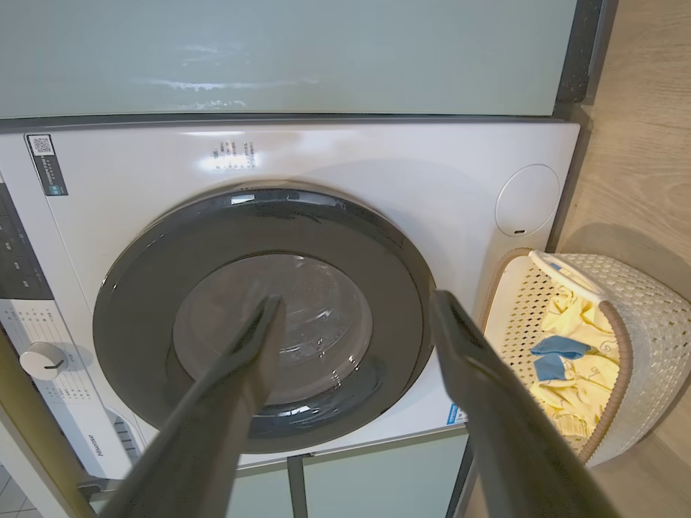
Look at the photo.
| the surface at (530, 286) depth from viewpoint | 53 centimeters |
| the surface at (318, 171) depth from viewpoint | 45 centimeters |
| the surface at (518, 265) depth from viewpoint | 51 centimeters |
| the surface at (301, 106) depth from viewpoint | 41 centimeters |
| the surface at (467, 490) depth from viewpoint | 87 centimeters |
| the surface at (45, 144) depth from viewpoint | 37 centimeters |
